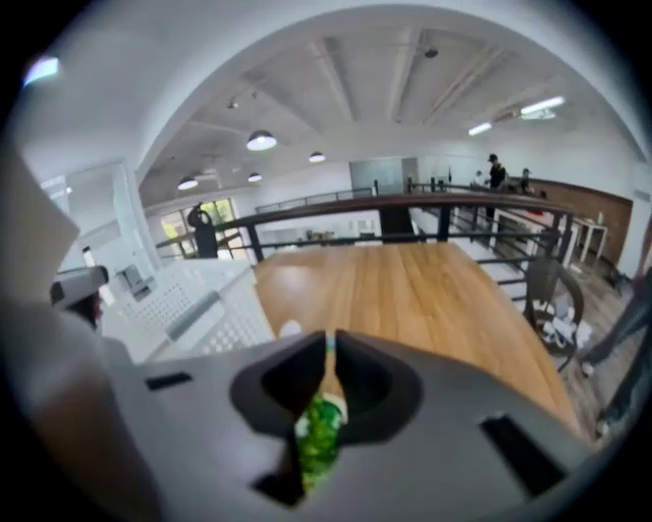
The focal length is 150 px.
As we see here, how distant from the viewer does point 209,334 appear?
0.516ft

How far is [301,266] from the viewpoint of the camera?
0.688m

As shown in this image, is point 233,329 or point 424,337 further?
point 424,337

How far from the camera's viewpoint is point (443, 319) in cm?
30.6

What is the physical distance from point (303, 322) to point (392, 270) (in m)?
0.361

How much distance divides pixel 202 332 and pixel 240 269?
0.108 m

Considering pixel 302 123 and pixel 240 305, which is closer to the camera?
pixel 240 305

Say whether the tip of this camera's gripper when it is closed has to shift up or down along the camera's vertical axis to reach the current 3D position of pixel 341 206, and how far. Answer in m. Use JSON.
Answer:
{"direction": "up", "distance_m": 0.331}

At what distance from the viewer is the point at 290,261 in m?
0.755

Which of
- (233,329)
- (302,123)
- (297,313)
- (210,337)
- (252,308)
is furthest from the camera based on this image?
(302,123)

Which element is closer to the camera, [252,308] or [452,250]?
[252,308]

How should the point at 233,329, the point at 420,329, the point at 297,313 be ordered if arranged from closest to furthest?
the point at 233,329 < the point at 420,329 < the point at 297,313

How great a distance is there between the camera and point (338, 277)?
1.825 feet

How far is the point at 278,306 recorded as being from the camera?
0.460 m

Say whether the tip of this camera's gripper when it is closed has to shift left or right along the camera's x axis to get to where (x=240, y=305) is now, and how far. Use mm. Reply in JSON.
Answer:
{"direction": "left", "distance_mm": 135}

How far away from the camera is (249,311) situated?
0.236 meters

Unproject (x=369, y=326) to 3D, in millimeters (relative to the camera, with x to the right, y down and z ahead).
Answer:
(94, 169, 343)

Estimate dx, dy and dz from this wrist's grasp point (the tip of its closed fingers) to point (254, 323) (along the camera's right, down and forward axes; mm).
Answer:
(-131, 69, 141)

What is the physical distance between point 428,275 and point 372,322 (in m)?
0.276

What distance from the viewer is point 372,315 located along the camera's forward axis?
1.222 ft

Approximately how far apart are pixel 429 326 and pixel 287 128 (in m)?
6.280

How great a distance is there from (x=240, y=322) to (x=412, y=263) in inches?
22.87

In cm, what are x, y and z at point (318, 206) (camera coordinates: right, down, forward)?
(-6.9, -29.2, 86.6)

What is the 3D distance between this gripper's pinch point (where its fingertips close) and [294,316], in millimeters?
341

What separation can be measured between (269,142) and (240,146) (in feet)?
11.126

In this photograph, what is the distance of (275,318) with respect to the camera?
41.4 centimetres

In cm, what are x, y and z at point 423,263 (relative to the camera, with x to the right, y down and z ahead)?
(36.2, 2.8, 54.2)
